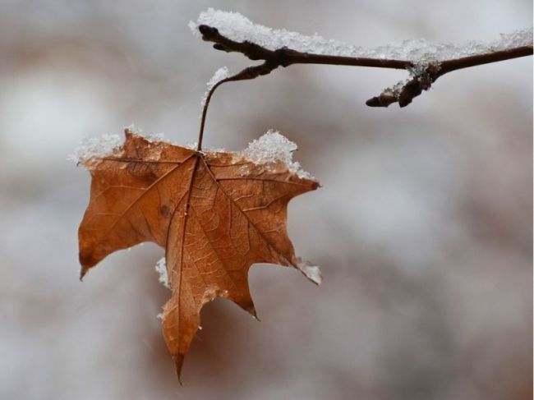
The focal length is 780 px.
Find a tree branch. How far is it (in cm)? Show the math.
Position in the image: (378, 101)
Opposite edges: (203, 37), (531, 54)
Size in the image = sqrt((531 - 203)^2 + (54 - 37)^2) = 328 px
Real size ≈ 10.7 cm
Depth = focal length * real size / size in the image = 780 * 10.7 / 328 = 25.4 cm
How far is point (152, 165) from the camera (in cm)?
29.5
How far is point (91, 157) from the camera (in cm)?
29.0
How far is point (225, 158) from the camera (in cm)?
28.9
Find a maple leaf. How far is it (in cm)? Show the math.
Position in the image: (192, 222)
Opposite edges: (91, 202), (315, 268)
Size in the image = sqrt((315 - 91)^2 + (268 - 202)^2) = 234 px
Real size ≈ 8.8 cm
Depth = focal length * real size / size in the image = 780 * 8.8 / 234 = 29.3 cm
